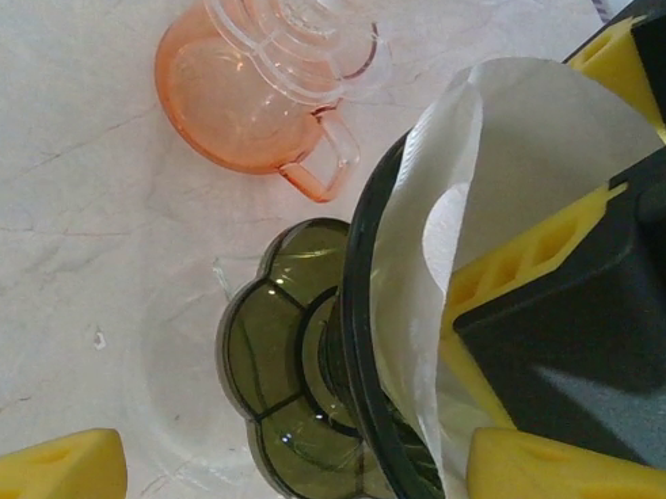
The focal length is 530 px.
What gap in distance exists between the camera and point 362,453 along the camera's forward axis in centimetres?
16.5

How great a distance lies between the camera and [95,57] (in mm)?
274

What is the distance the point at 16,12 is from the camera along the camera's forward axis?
10.11 inches

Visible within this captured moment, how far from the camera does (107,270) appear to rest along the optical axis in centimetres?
24.9

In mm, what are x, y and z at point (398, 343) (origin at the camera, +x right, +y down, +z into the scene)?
(11, 16, 94)

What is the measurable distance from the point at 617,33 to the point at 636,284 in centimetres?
10.3

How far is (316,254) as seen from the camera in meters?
0.178

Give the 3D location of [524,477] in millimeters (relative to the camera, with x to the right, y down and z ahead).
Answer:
(26, 31, 74)

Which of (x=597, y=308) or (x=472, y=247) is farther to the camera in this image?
(x=472, y=247)

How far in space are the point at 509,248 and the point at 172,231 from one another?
0.653ft

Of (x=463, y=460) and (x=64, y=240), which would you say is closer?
(x=463, y=460)

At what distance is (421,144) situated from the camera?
9.9 cm

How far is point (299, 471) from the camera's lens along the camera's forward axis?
0.502 ft

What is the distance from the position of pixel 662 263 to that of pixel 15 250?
0.794 feet

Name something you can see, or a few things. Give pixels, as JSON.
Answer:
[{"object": "white coffee filter", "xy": [476, 160]}, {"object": "orange-tinted server", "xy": [259, 91]}]

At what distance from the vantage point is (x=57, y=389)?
0.224 metres

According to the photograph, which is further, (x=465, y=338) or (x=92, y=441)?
(x=465, y=338)

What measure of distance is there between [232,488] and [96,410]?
76 millimetres
